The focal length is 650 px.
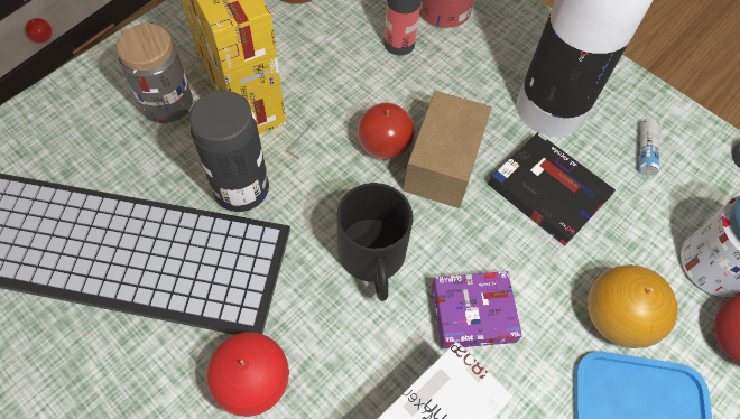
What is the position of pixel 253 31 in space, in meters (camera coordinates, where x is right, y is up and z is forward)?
(-0.117, 0.179, 0.641)

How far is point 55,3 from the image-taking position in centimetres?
201.2

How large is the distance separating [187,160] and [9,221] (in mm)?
206

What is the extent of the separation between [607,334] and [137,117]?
598mm

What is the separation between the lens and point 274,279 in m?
0.694

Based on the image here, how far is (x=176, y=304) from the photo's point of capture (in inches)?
26.51

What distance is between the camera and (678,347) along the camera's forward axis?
2.266 feet

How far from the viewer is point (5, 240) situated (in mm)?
699

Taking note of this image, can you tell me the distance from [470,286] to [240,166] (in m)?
0.270

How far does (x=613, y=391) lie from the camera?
0.664m

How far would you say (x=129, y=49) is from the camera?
2.296 feet

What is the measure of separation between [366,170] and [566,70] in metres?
0.252

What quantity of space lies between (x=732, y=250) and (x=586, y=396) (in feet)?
0.661

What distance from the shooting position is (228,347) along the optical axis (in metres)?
0.605

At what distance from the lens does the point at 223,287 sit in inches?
26.92

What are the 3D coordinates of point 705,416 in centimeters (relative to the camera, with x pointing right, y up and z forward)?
(32.7, -20.1, 64.9)

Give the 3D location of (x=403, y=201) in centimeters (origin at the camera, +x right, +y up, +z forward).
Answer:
(3.4, 0.9, 66.8)

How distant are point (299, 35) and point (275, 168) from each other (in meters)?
0.213
